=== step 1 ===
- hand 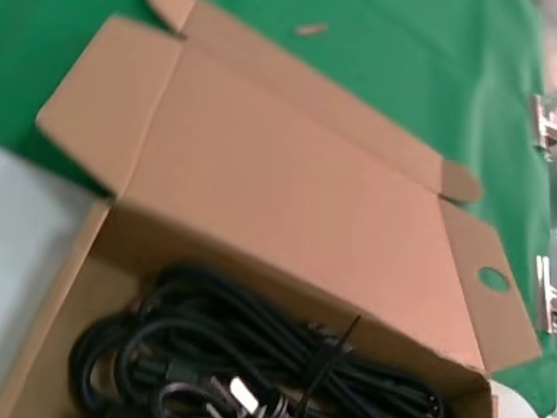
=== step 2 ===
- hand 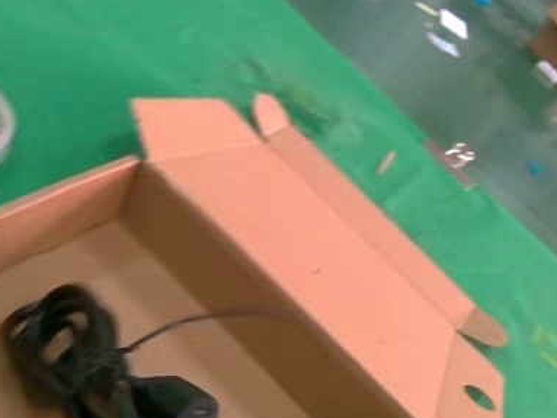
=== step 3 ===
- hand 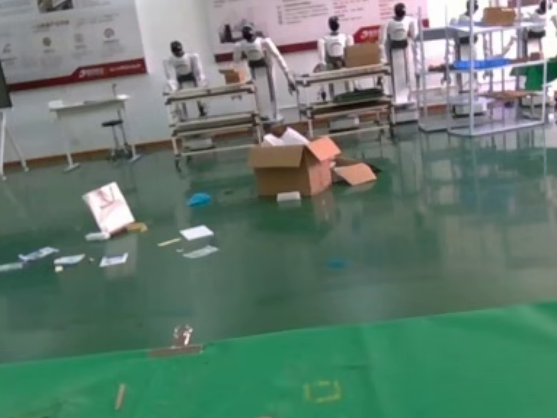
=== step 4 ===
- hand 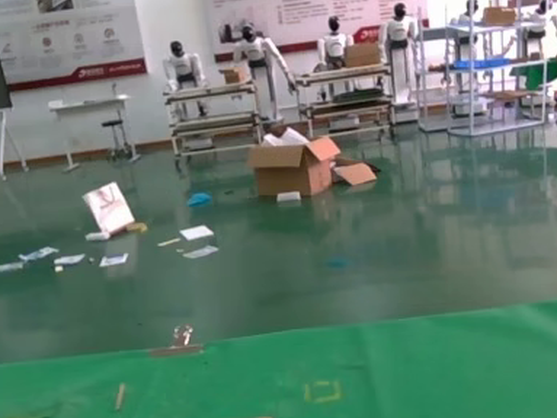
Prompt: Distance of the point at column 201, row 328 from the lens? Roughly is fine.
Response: 2724 mm.

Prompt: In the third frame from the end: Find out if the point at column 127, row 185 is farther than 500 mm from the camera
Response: No.

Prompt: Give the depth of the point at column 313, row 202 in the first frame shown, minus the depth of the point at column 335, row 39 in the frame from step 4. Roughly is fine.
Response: -6235 mm.

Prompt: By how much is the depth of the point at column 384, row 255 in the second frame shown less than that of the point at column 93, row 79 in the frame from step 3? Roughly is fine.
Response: 6043 mm.

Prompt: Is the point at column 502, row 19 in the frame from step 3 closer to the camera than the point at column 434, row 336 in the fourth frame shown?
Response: No.

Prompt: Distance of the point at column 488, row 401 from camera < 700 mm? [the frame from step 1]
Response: Yes.

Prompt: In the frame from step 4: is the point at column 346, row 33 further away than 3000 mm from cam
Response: Yes.

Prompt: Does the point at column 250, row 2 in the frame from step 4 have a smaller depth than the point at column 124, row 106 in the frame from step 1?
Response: No.

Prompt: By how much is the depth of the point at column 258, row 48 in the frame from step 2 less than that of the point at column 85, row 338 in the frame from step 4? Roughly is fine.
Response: 2139 mm.

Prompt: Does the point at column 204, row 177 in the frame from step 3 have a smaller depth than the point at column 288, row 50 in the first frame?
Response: No.

